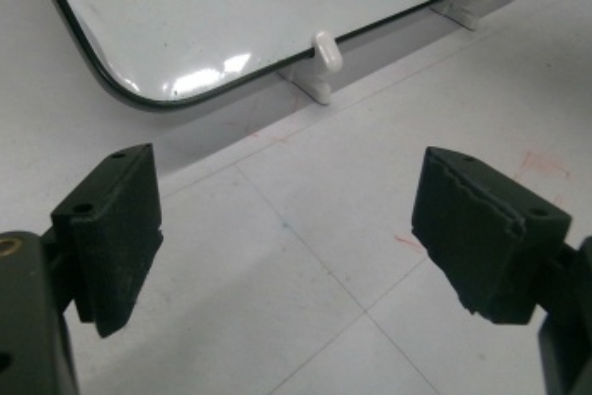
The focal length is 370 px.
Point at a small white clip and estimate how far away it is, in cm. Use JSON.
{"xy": [307, 72], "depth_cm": 21.2}
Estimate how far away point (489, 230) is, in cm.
7.9
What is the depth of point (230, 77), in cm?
17.3
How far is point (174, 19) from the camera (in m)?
0.160
